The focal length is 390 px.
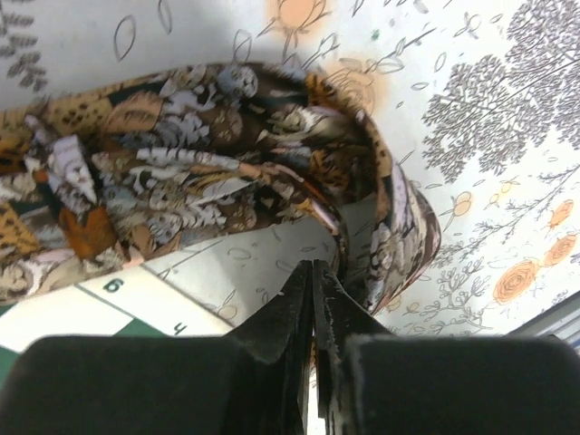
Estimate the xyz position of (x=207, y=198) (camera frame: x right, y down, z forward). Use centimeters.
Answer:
(-2.9, -0.7, 14.1)

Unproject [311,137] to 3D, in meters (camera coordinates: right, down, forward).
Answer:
(0.008, -0.031, 0.150)

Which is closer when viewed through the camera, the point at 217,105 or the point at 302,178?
the point at 217,105

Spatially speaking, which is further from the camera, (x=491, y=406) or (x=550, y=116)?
(x=550, y=116)

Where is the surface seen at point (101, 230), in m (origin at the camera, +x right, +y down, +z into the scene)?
(-0.057, 0.004, 0.122)

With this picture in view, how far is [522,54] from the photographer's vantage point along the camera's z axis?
0.17 metres

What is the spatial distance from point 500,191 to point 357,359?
21.3 cm

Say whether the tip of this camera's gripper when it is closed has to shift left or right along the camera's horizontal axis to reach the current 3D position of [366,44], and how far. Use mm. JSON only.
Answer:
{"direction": "right", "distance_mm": 19}

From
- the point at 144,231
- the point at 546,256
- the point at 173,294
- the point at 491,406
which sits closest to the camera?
the point at 491,406

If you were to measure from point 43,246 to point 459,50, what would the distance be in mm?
169

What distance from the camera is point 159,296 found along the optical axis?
0.17m

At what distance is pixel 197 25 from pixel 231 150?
4.1 cm

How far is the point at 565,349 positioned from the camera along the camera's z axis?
3.2 centimetres

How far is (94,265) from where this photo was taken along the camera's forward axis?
0.13 meters

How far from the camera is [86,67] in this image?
0.389ft

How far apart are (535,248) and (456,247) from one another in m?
0.08

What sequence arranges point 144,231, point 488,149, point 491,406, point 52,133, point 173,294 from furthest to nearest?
point 488,149, point 173,294, point 144,231, point 52,133, point 491,406

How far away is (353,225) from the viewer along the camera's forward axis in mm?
186

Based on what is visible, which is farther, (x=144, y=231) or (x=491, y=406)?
(x=144, y=231)

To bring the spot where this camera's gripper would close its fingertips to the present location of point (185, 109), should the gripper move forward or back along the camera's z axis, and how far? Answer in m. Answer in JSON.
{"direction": "back", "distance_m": 0.022}

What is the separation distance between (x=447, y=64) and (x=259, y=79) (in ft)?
0.27

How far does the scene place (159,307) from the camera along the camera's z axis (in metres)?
0.17

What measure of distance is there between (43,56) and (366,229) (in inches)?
5.53

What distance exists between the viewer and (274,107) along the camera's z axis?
13.6 centimetres

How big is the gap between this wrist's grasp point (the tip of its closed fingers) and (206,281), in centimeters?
5.2

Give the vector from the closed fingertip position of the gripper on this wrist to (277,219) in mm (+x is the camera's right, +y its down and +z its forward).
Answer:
(-14, -19, 13)

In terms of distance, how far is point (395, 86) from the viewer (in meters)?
0.16
